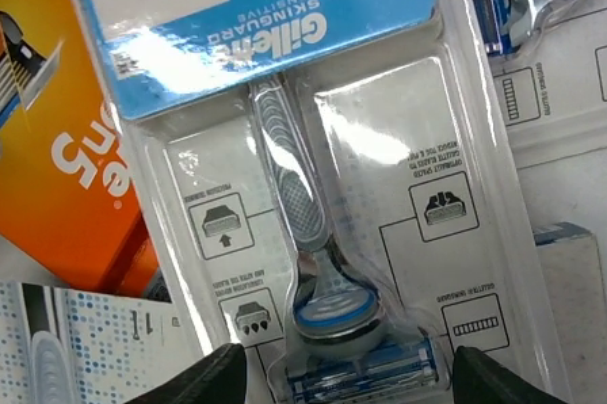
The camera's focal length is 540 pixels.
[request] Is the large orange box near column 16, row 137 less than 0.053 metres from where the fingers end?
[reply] No
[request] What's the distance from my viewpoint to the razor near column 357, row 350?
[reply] Roughly 0.143 metres
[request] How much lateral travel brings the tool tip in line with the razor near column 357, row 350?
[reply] Right by 0.005 metres
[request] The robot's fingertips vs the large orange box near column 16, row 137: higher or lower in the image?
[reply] Lower
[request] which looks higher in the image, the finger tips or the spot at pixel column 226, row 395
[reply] The finger tips
